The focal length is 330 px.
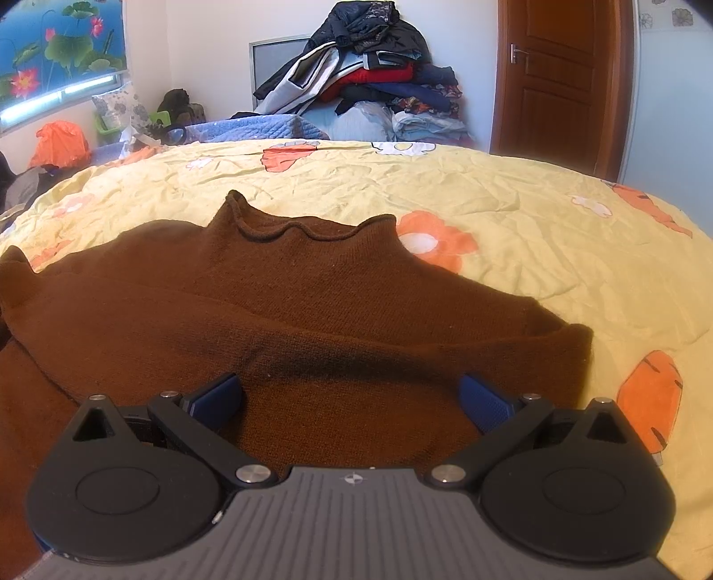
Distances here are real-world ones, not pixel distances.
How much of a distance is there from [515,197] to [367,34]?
1.69 meters

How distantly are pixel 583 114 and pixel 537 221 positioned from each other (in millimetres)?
2262

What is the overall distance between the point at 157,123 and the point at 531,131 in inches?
109.14

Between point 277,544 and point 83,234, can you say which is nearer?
point 277,544

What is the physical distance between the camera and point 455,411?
0.428 feet

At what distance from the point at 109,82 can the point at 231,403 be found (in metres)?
2.83

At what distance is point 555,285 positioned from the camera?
0.674ft

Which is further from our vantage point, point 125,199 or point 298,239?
point 125,199

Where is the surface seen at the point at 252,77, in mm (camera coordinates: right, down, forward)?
(-789, -1709, 2063)

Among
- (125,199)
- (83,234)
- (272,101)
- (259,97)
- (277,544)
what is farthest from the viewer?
(259,97)

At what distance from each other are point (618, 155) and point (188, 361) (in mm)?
1461

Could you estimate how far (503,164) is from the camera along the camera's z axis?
435 millimetres

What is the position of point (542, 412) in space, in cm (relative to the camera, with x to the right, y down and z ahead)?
(5.1, 3.1, 7.7)

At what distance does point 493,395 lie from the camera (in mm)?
99

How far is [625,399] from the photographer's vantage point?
12.8 cm

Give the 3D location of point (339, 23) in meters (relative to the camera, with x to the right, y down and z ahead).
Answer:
(-0.085, -1.562, 1.400)

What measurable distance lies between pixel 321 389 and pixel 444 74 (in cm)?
209.4

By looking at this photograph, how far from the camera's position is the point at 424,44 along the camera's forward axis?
158.3 cm

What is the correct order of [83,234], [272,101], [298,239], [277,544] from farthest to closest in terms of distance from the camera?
[272,101], [83,234], [298,239], [277,544]

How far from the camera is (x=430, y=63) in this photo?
1653mm

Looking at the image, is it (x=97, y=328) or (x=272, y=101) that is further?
(x=272, y=101)

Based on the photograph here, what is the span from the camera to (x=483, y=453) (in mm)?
63

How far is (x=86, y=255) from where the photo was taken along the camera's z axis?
0.845ft
